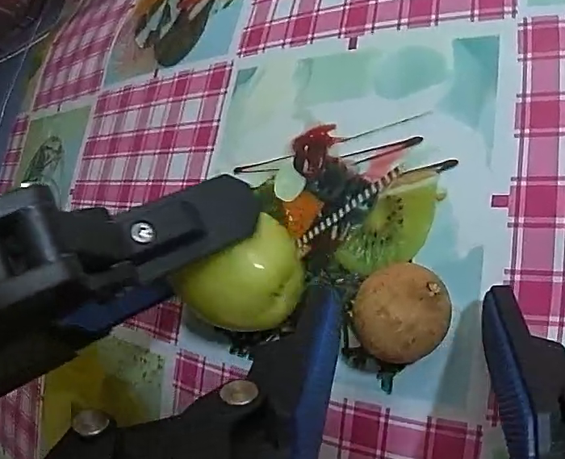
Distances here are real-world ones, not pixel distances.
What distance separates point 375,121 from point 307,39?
0.054 meters

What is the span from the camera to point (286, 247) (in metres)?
0.150

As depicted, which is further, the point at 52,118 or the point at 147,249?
the point at 52,118

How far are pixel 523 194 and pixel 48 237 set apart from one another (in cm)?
11.6

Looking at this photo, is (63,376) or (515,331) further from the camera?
(63,376)

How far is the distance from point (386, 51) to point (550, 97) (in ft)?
0.205

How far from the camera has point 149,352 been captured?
20.7cm

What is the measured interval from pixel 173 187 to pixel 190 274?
7.9cm

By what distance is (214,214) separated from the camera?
0.456ft

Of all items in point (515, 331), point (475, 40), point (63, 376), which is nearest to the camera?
point (515, 331)

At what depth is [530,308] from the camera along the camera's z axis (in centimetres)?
11.7

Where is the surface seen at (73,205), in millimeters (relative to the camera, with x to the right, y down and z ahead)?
(-128, -11, 280)

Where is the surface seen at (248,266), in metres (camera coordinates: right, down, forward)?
(-0.010, 0.011, 0.145)

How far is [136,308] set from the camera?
0.539ft

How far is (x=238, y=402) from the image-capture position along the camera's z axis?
77 mm

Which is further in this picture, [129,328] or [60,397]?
[60,397]

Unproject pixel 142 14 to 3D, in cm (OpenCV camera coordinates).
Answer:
(-9.4, -12.9, 28.2)

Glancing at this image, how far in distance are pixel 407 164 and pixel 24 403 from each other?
11.10 inches

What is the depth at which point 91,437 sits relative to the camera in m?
0.071

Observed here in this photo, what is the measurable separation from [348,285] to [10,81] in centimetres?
46.0

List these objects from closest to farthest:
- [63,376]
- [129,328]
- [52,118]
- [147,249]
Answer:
1. [147,249]
2. [129,328]
3. [63,376]
4. [52,118]

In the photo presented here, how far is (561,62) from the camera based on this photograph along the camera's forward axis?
0.402 ft

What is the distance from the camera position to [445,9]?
151 millimetres
